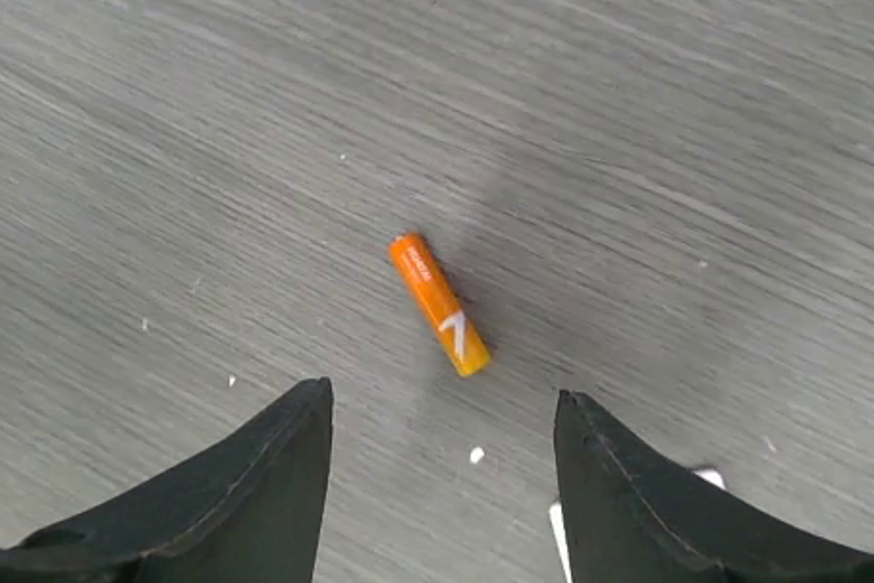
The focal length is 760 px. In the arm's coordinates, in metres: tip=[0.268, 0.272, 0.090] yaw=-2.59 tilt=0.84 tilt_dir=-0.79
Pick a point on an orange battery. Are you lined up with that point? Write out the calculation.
Orange battery: at (462, 342)
Where the gripper would land if it went straight down: (504, 361)
Offset right in the image ≈ -0.010 m
Offset up in the image ≈ 0.006 m
Image right, in the arm's axes = (cos(yaw), sin(yaw)) = (cos(-2.59), sin(-2.59)) = (-0.852, -0.524)
Image up, in the arm's axes = (-sin(yaw), cos(yaw)) = (0.524, -0.852)
Move = offset right · image right + offset up · image up = -0.010 · (-0.852, -0.524) + 0.006 · (0.524, -0.852) = (0.012, 0.000) m
New position = tip + move = (0.268, 0.272) + (0.012, 0.000) = (0.280, 0.272) m
Length of the move = √(0.012² + 0.000²) = 0.012 m
Lined up (within 0.02 m)? 0.012 < 0.02, so yes
